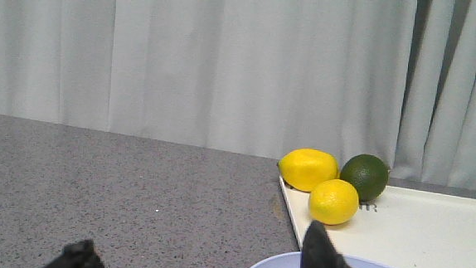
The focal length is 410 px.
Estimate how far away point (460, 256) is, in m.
0.49
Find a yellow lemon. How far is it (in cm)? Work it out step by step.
Location: (332, 201)
Endpoints: (308, 202), (358, 202)
Size in pixels = 358 − 308 = 50 px
Physical size ≈ 6.2 cm
Depth = focal length × physical size ÷ size in pixels = 410 × 6.2 ÷ 50 = 50.8 cm
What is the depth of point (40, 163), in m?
0.58
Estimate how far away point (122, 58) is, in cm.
70.1
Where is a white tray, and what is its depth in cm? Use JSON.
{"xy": [420, 232], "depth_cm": 54.1}
